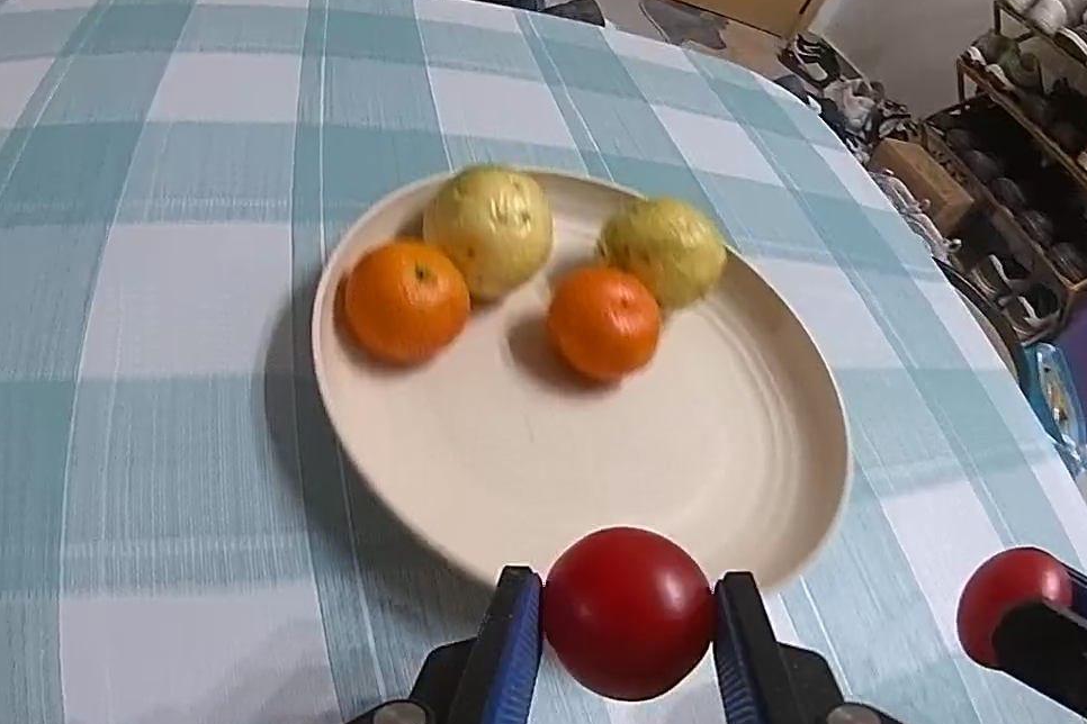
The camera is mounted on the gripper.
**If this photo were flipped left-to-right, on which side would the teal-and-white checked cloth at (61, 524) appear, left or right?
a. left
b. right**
b

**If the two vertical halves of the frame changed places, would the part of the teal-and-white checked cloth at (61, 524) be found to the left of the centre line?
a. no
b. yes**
a

